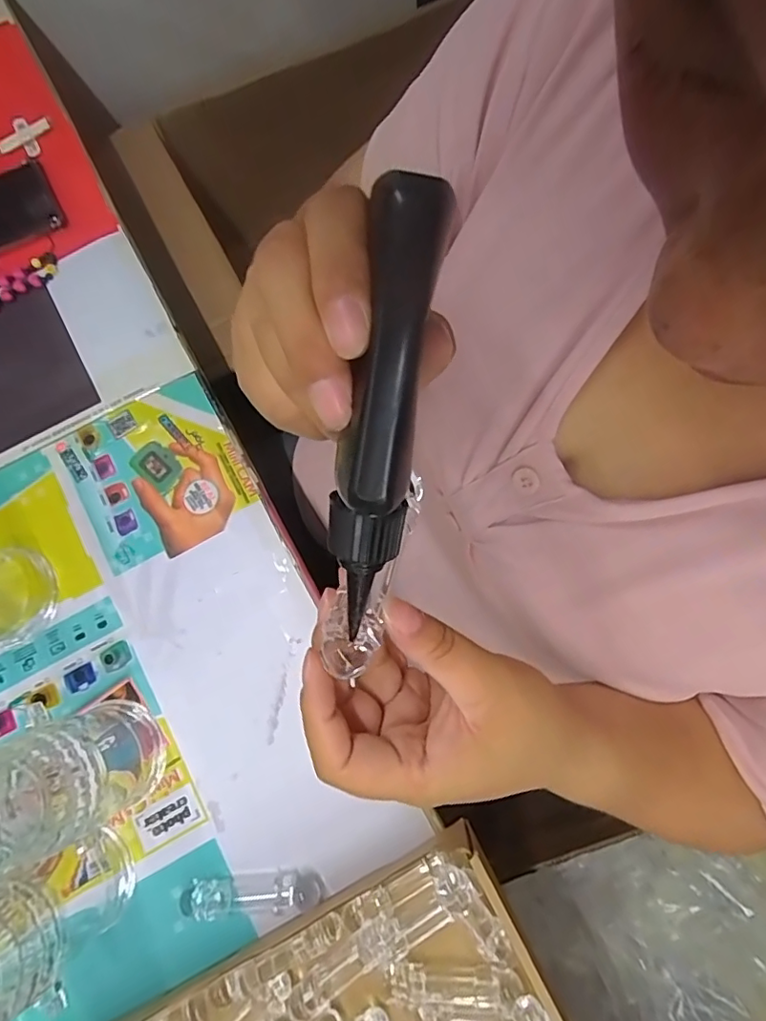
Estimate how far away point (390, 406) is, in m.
0.147
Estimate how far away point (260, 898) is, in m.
0.371
